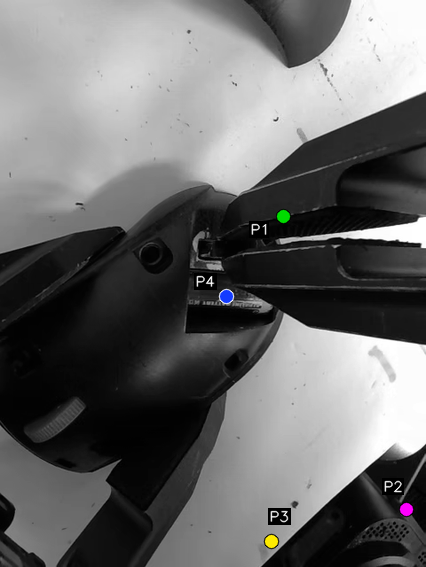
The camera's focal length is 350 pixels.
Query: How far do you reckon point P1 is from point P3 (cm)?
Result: 15.3
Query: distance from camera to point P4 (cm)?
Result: 11.1
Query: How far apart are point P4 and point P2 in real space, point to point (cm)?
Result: 28.6
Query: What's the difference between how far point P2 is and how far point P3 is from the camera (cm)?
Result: 12.5
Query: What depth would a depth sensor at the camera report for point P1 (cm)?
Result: 6.7
